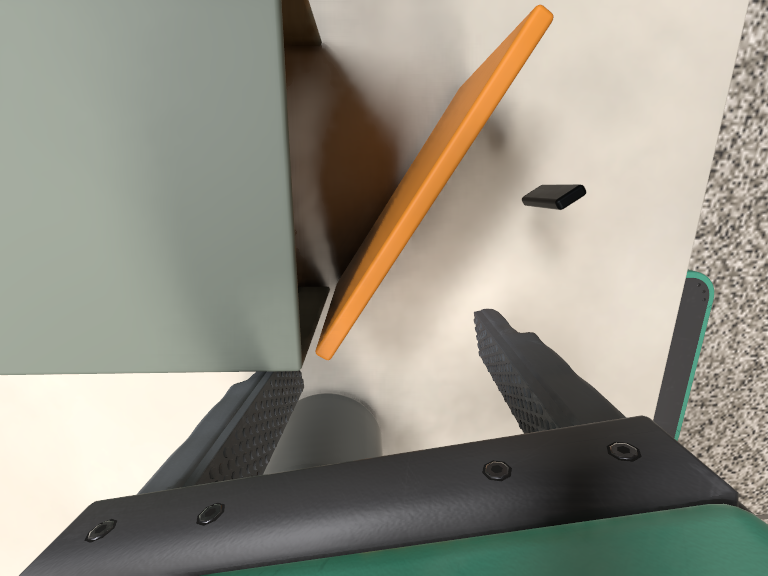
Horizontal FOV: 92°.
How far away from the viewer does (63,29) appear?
4.60 inches

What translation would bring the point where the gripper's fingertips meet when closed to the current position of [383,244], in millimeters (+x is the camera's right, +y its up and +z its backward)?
(-1, 48, 34)

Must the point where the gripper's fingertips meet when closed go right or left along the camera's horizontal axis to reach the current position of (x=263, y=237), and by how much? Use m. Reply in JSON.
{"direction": "left", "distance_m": 0.046}

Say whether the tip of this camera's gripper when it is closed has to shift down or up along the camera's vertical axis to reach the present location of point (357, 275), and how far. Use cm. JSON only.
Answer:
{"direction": "up", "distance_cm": 3.6}

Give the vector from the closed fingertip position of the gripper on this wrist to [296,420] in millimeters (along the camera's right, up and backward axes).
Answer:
(-62, -61, -73)

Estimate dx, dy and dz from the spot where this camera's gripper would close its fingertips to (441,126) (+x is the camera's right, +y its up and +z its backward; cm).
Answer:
(3.0, 11.8, -1.8)

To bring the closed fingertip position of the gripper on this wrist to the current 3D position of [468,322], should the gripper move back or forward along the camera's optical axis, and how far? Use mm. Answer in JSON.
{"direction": "forward", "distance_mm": 95}

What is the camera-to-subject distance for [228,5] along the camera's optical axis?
0.117 meters

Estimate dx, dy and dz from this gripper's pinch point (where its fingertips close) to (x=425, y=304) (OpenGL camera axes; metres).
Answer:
(0.029, 0.019, -0.090)

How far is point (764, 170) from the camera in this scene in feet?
3.458

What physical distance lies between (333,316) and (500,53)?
127 mm

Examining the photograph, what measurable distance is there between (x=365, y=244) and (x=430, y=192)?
90 millimetres

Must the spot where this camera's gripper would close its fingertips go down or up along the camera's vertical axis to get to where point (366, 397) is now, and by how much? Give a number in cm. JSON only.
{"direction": "down", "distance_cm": 5.5}

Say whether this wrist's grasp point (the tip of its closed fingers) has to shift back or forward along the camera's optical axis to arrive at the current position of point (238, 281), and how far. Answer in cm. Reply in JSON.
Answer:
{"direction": "back", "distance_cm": 4.3}

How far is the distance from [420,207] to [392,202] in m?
0.076

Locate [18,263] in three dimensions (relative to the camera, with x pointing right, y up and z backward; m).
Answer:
(-0.134, 0.009, -0.135)

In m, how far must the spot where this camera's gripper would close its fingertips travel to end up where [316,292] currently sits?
0.087

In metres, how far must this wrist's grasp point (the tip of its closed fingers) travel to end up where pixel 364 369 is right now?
0.108

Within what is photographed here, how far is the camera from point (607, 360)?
29.2cm

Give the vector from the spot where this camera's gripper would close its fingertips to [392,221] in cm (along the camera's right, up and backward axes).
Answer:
(0.2, 6.0, 2.0)
